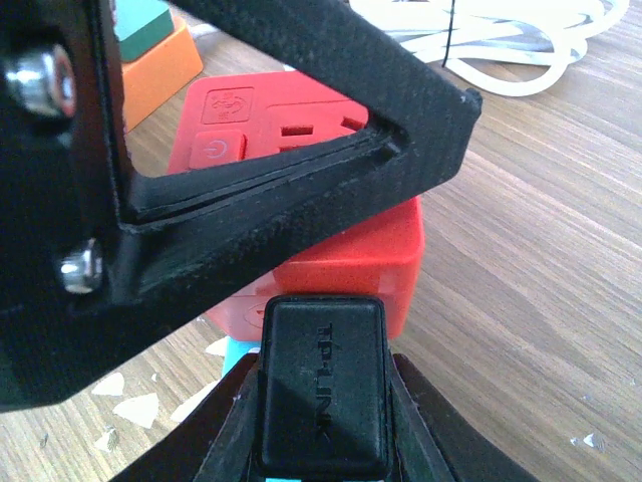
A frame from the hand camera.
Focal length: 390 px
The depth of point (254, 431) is 78 millimetres.
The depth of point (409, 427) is 69 millimetres.
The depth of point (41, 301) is 43 millimetres.
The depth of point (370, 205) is 69 millimetres.
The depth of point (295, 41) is 46 millimetres.
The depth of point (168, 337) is 167 millimetres.
